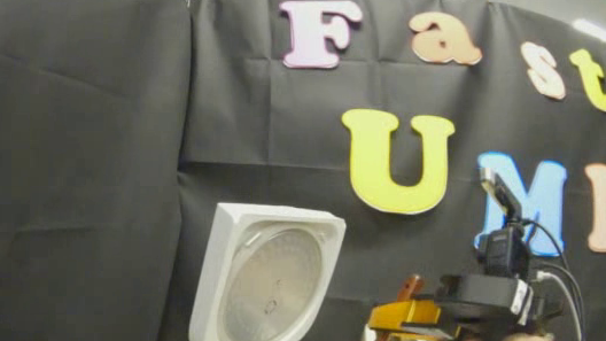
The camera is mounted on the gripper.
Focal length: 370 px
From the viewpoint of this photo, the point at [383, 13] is 1295mm away.
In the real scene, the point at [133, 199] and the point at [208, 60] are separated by 707mm, point to point.
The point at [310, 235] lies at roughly 573mm from the camera.
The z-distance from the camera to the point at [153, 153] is 1082mm.
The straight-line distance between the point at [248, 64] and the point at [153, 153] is 532mm.
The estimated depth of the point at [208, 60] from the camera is 1345mm.
